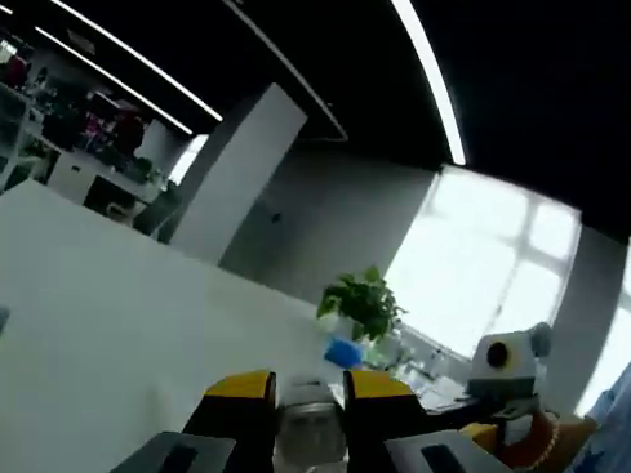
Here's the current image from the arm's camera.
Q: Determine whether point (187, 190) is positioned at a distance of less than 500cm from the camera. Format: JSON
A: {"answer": true}
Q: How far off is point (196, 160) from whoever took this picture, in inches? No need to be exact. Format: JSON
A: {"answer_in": 120}
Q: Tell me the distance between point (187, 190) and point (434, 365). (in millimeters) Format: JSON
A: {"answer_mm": 2908}
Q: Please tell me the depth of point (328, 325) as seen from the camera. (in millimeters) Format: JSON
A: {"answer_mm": 1412}
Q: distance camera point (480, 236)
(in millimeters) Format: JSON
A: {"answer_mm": 2340}
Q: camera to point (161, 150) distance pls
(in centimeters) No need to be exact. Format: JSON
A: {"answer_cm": 492}
